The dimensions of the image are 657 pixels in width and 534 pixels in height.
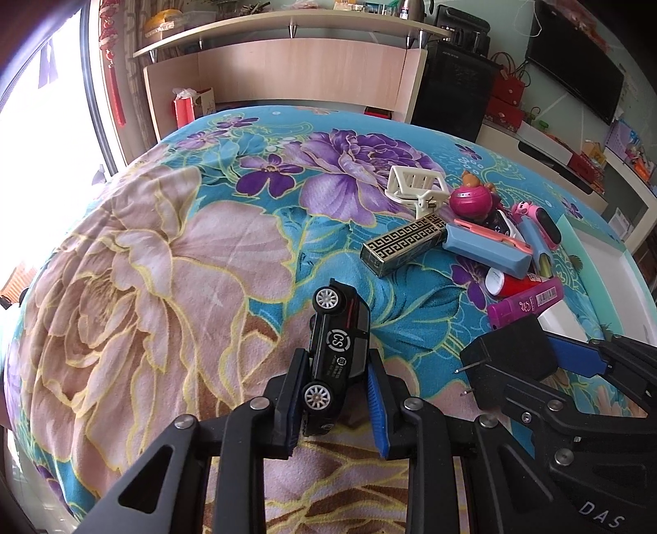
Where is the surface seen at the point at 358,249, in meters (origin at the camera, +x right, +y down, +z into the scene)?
(0.017, -0.028, 0.173)

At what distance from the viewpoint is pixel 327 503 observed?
8.4cm

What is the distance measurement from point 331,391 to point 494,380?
0.255 ft

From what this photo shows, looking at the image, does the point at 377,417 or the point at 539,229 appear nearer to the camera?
the point at 377,417

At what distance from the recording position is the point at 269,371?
119 millimetres

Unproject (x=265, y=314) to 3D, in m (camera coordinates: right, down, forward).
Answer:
(-0.038, 0.014, 0.136)

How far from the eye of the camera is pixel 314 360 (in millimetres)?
101

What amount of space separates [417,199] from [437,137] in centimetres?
24.1

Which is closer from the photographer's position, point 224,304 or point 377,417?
point 377,417

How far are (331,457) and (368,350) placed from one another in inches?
2.14

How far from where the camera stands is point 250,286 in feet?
0.47

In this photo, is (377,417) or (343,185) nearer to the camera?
(377,417)

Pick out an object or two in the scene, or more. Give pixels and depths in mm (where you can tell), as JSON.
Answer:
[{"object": "dark television", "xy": [575, 82]}, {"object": "black toy car", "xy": [337, 353], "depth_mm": 103}, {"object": "wooden headboard", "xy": [296, 74], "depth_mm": 996}, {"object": "flowered bedspread", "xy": [173, 263], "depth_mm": 147}]

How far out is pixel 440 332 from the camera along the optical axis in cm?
13.8

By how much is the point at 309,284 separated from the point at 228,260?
5.7 cm

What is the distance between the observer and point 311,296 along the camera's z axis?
144 mm

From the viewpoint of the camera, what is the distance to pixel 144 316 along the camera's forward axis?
0.12 m

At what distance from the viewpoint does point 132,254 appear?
0.14 meters
